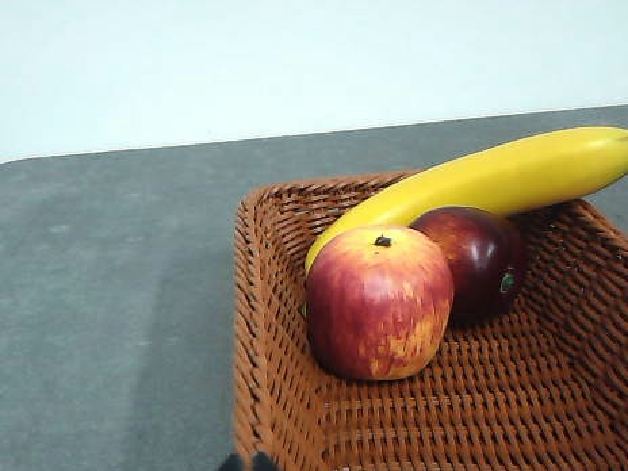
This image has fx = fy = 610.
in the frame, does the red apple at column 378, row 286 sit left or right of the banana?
left
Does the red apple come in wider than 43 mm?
yes
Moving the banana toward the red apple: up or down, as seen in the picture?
down
